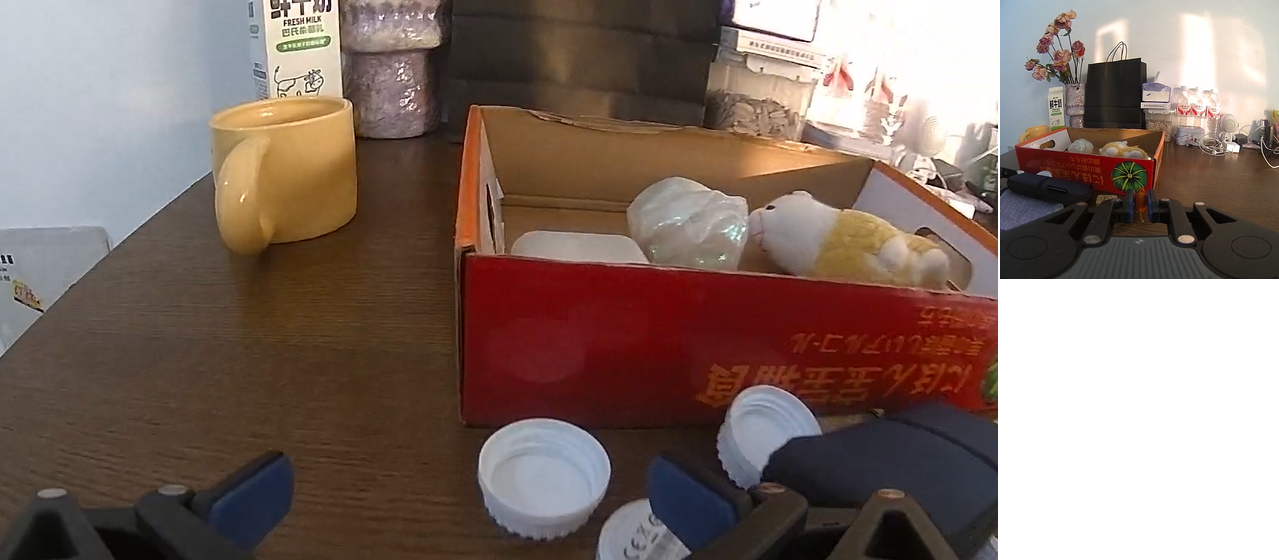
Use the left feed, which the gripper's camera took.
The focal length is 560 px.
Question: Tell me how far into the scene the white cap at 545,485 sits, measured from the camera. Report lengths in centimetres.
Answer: 16.0 cm.

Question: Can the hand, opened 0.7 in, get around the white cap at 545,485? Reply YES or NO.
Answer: NO

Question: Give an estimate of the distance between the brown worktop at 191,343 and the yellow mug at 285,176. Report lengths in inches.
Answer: They're about 4.6 in apart.

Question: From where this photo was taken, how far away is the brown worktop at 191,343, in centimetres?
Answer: Roughly 24.6 cm.

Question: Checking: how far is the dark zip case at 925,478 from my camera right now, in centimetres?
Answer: Depth: 11.8 cm.

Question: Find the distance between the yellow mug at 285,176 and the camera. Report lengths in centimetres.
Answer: 30.8 cm or so.

